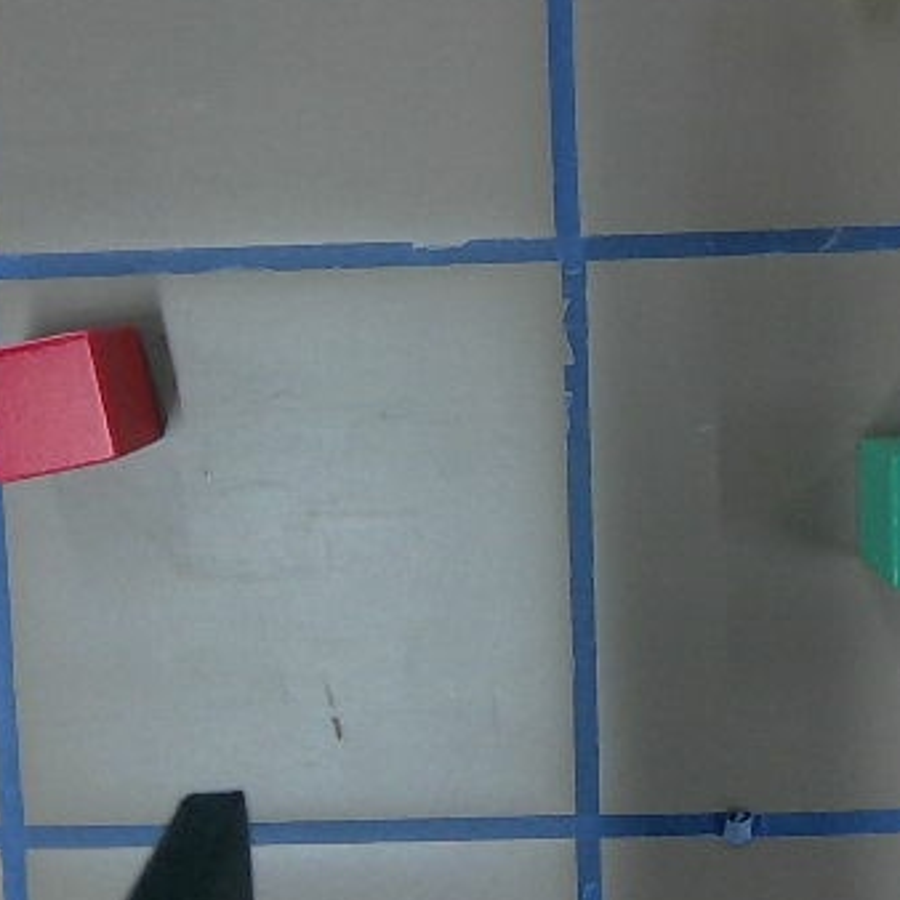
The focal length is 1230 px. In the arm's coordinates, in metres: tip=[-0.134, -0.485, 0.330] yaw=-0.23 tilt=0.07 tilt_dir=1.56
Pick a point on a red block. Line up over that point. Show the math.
Red block: pixel (67, 403)
Going straight down, the gripper lands at: (571, 474)
Offset right in the image ~ -0.184 m
Offset up in the image ~ 0.036 m
Image right, in the arm's axes = (cos(yaw), sin(yaw)) = (cos(-0.23), sin(-0.23)) = (0.974, -0.228)
Image up, in the arm's axes = (-sin(yaw), cos(yaw)) = (0.228, 0.974)
Move = offset right * image right + offset up * image up = -0.184 * (0.974, -0.228) + 0.036 * (0.228, 0.974) = (-0.171, 0.077) m
Goal = tip + move = (-0.134, -0.485) + (-0.171, 0.077) = (-0.305, -0.408) m
Distance to move = sqrt((-0.171)**2 + 0.077**2) = 0.188 m
Already lined up (within 0.02 m)? 0.188 >= 0.02, so no
